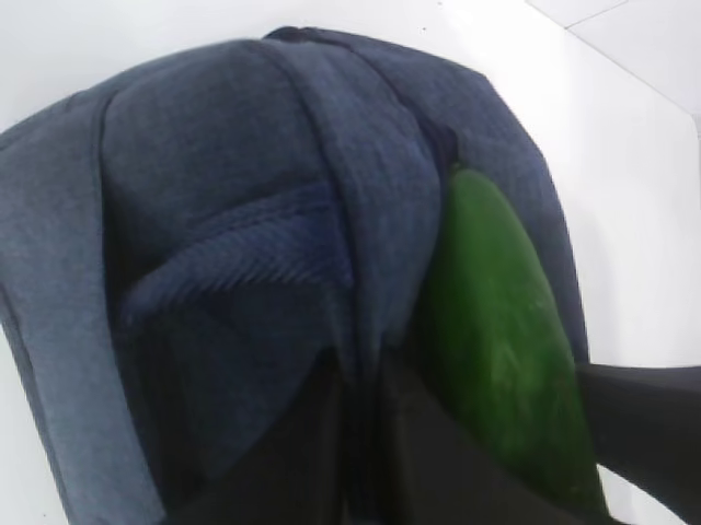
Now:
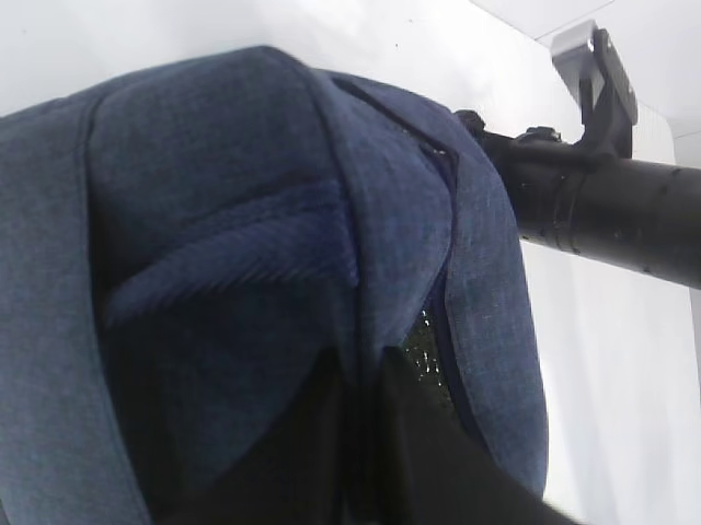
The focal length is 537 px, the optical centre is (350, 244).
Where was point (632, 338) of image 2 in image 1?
[650, 343]
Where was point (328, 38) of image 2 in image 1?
[354, 21]
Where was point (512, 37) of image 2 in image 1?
[542, 27]
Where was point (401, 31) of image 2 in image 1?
[430, 16]
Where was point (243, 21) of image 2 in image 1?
[268, 0]
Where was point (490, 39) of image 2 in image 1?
[520, 28]
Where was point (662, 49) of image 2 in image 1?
[696, 45]
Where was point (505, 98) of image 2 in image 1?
[533, 91]
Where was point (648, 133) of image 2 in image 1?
[675, 132]
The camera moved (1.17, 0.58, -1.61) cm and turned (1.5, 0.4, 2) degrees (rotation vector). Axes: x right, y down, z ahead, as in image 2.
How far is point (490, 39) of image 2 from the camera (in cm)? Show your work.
Match in image 1: (520, 28)
Lens distortion: small
With the camera's turn undone = (520, 28) rotated by (-1.5, -0.4, -2) degrees = (507, 39)
Disparity in x = 507 − 490 = 17 px
Pixels from centre = 507 − 350 = 157 px
Depth = (focal length × move right − pixels from centre × move ahead) / disparity = (537 × 1.17 − 157 × (-1.61)) / 17 = (628.29 − (-252.77)) / 17 = 881.06 / 17 = 51.8 cm
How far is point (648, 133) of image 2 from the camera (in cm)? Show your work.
Match in image 1: (675, 132)
Lens distortion: small
With the camera's turn undone = (675, 132) rotated by (-1.5, -0.4, -2) degrees = (664, 136)
Disparity in x = 664 − 648 = 16 px
Pixels from centre = 664 − 350 = 314 px
Depth = (focal length × move right − pixels from centre × move ahead) / disparity = (537 × 1.17 − 314 × (-1.61)) / 16 = (628.29 − (-505.54)) / 16 = 1133.83 / 16 = 70.9 cm
